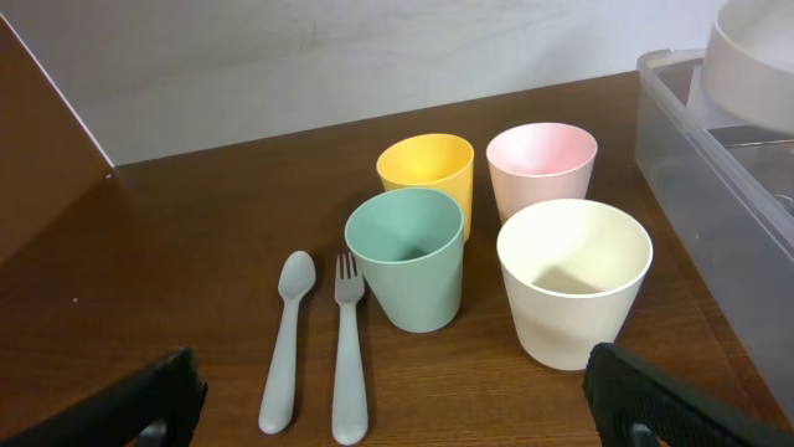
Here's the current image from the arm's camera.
Question: Scanning the camera image from right to left, does the spoon located at (299,275) show up later than the gripper?
Options: no | yes
Answer: yes

Question: Subtracting the camera distance of the grey plastic fork located at (349,420) from that of the spoon located at (299,275), is the result negative or positive?
Options: negative | positive
Answer: positive

